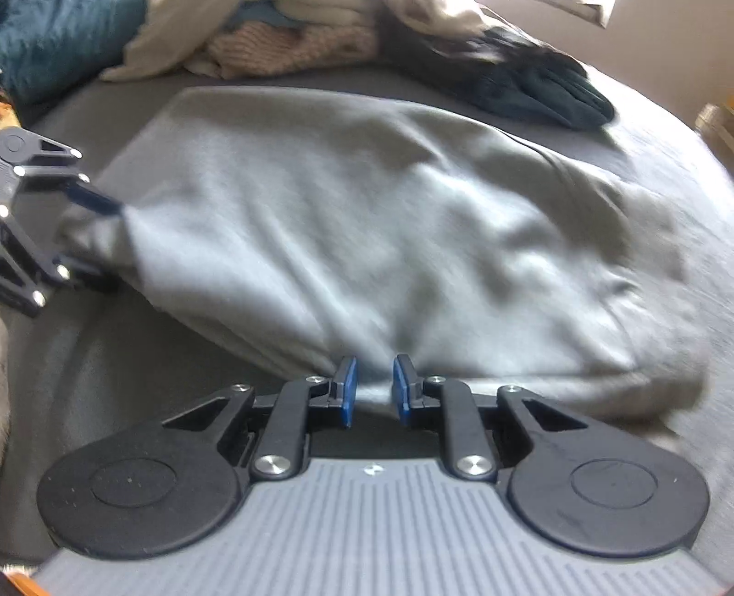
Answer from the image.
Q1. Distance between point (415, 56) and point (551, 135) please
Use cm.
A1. Close to 19.5 cm.

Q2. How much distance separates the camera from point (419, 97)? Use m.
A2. The depth is 0.351 m.

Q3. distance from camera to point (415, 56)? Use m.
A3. 0.340 m.

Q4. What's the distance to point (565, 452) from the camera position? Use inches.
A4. It's roughly 2.2 in from the lens.

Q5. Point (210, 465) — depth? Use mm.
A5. About 55 mm.

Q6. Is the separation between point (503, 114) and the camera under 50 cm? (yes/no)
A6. yes

